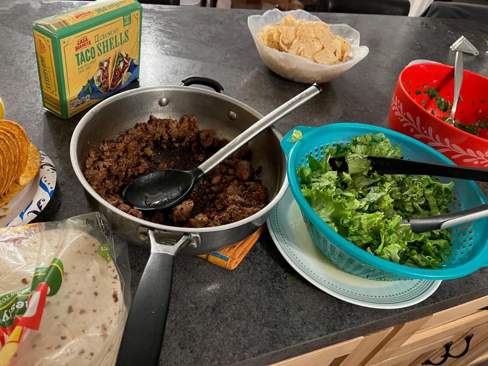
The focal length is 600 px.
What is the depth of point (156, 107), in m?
0.84
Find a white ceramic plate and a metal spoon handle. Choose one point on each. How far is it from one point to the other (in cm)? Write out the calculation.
White ceramic plate: pixel (333, 274), depth ≈ 73.6 cm
Metal spoon handle: pixel (260, 127), depth ≈ 77.6 cm
Gap in the image plane ≈ 20.4 cm
Depth gap = 77.6 - 73.6 = 4.0 cm
Straight-line distance = √(gap in the image plane² + depth gap²) = √(20.4² + 4.0²) = 20.8 cm
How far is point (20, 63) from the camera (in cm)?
96.7
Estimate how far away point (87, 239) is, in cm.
65.2
